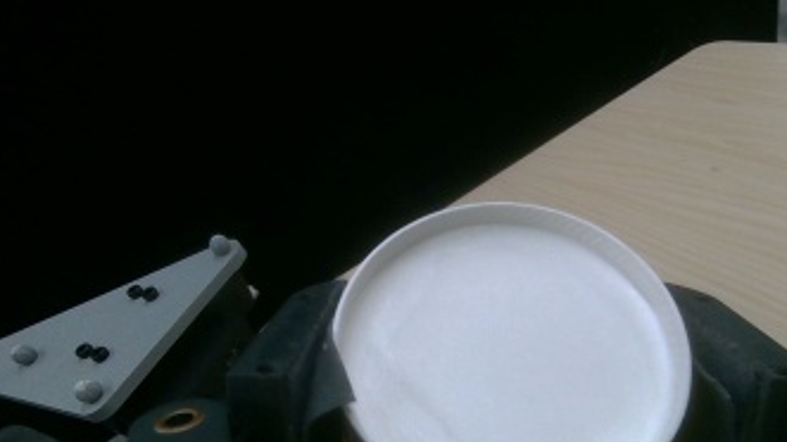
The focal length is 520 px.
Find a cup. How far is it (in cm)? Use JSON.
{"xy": [505, 352], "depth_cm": 8.2}
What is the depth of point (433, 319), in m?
0.086
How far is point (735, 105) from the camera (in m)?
0.465
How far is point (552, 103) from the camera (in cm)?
104.1
